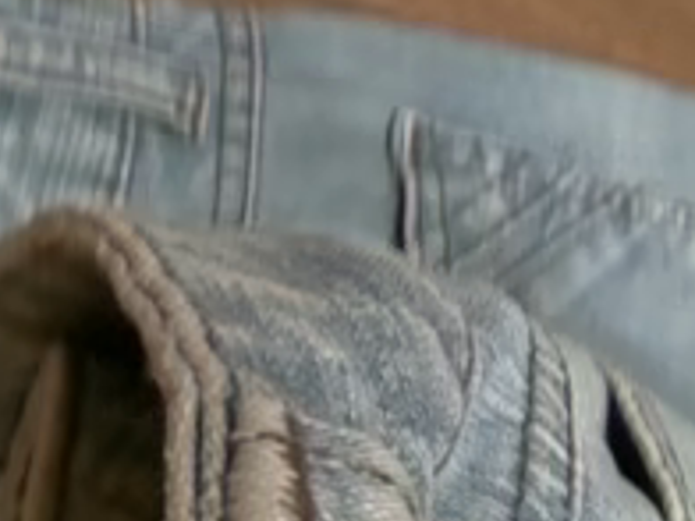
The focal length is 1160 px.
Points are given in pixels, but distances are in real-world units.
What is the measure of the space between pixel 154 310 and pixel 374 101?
18.3 centimetres

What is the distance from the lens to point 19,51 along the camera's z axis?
23.8cm

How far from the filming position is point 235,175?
0.248 meters

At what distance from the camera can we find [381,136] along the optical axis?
26.3 centimetres

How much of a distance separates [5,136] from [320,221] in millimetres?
68

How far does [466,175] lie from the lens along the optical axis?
0.267 m

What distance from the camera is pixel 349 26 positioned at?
0.883 ft

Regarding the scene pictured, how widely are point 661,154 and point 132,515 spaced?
0.754 feet

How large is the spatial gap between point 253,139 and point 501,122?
6.2 centimetres

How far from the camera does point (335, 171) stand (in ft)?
0.839

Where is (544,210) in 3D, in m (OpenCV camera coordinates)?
(0.046, -0.011, 0.272)

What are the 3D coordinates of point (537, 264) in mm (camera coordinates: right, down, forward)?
(43, 1, 265)

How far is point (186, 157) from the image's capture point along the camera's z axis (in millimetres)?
245

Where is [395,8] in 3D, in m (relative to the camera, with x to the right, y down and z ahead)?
(0.011, -0.060, 0.280)

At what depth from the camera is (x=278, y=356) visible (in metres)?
0.091

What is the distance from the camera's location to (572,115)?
0.285 meters
